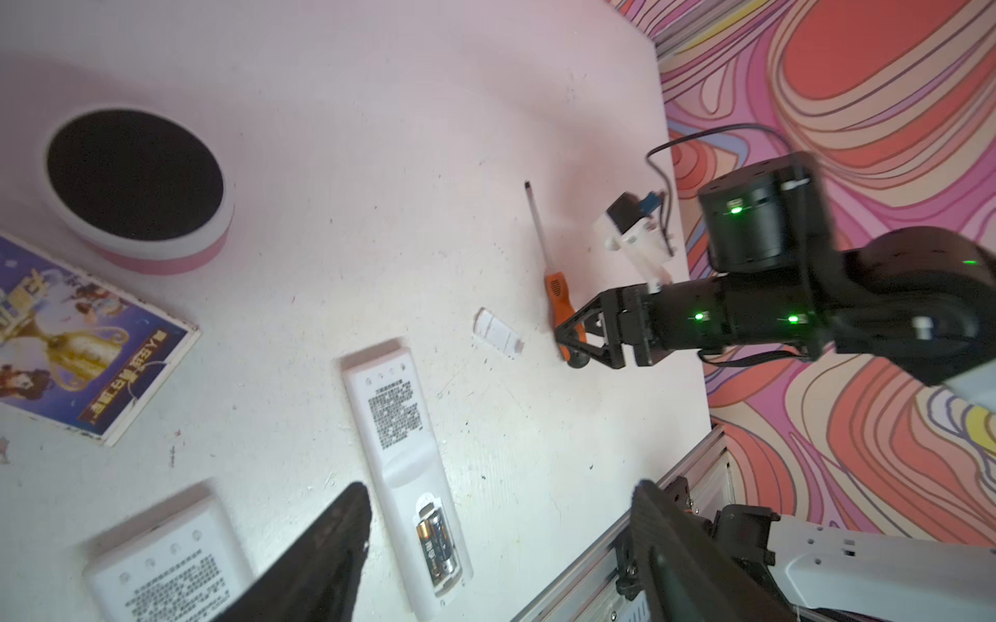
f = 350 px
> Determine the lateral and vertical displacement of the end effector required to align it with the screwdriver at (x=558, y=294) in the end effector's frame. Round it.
right: 0.07 m / down: 0.07 m
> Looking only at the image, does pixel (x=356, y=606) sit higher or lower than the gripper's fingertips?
lower
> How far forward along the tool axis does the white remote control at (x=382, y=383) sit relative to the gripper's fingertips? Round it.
0.14 m
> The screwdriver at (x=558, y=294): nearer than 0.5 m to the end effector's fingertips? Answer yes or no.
yes
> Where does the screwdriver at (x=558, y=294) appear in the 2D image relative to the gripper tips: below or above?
above
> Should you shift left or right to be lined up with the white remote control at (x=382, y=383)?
left
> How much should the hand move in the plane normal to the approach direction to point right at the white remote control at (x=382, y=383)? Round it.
left: 0.08 m / down: 0.07 m
